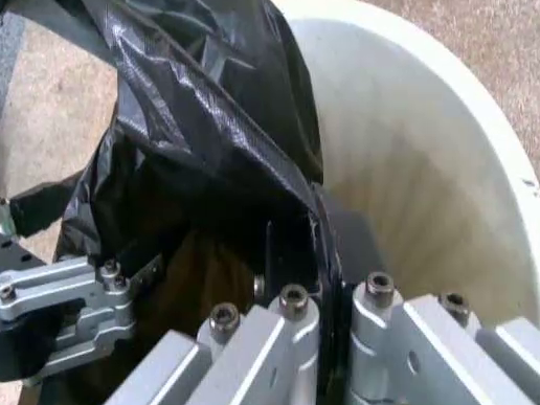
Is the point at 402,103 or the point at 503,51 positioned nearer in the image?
the point at 402,103

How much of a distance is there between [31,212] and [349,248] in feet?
0.769

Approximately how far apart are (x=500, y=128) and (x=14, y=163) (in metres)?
0.704

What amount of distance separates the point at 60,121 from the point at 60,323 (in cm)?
52.4

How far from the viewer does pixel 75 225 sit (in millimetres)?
200

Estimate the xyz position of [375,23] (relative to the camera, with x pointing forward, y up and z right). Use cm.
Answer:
(19.4, 7.8, 6.1)

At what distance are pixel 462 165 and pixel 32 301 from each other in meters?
0.224

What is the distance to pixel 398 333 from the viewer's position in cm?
8.1

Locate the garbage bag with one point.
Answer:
(204,76)

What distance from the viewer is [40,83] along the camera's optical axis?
621 mm

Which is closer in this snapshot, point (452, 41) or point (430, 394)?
point (430, 394)

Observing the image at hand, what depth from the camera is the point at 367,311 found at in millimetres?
87

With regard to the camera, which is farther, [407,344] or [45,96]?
[45,96]

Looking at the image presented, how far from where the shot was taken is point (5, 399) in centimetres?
48.1

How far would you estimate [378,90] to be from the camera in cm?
21.7

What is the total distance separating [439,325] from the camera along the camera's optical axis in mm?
72

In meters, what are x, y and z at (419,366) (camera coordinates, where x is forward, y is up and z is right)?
(0.075, -0.027, 0.033)

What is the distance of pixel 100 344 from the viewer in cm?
17.0
